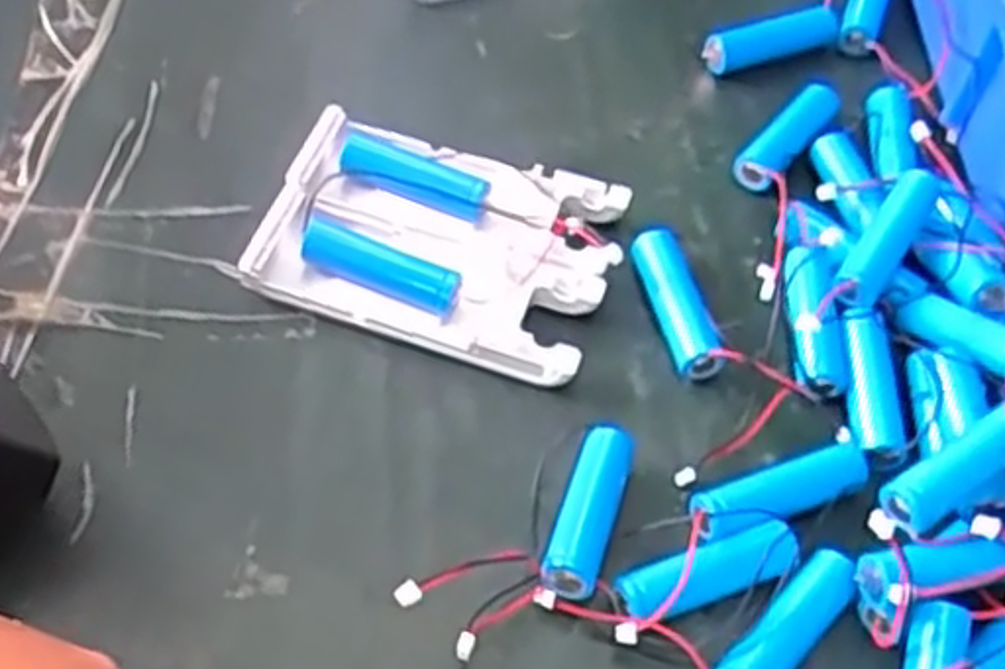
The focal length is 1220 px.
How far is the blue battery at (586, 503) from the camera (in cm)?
32.7
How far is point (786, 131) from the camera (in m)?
0.42
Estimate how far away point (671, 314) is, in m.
0.37
